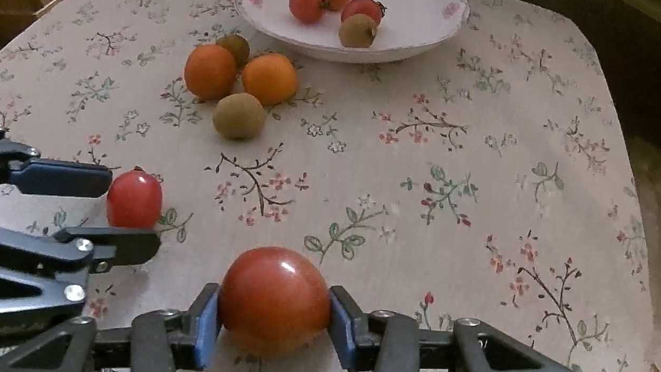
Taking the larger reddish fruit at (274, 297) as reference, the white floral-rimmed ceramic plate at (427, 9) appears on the right side in the photo.
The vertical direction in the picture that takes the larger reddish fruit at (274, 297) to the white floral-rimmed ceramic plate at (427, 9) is up.
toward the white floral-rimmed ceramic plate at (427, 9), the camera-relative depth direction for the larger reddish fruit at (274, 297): farther
